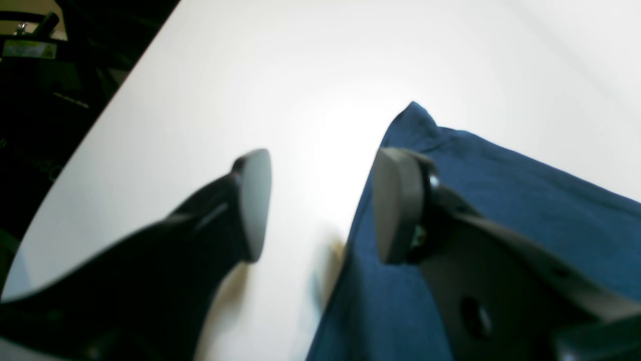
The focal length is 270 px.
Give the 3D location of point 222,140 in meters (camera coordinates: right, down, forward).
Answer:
(-0.076, -0.032, 0.199)

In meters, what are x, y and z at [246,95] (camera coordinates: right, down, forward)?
(-0.062, -0.069, 0.212)

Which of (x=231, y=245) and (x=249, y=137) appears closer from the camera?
(x=231, y=245)

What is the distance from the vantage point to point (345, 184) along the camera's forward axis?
0.187 meters

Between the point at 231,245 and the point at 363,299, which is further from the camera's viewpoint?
the point at 363,299

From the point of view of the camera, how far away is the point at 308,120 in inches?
8.05

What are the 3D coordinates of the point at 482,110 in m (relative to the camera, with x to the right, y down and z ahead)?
(0.119, -0.056, 0.208)

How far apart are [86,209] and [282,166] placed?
13.4cm

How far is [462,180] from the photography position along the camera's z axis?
188mm

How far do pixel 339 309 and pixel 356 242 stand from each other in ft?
0.133

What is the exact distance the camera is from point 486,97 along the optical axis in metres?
0.211

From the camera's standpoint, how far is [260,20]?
23.9 cm

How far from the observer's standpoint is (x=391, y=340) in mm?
154

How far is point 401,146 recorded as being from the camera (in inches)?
7.77

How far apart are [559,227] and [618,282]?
0.046 meters

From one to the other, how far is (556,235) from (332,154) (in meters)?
0.156

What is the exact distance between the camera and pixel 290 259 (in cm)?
17.0

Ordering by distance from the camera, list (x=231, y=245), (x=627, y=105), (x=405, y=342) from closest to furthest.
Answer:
(x=231, y=245) < (x=405, y=342) < (x=627, y=105)

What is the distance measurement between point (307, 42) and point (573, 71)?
0.728 ft

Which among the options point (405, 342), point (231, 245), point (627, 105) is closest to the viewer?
point (231, 245)

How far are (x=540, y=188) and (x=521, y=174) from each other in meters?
0.015

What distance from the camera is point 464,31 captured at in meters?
0.235
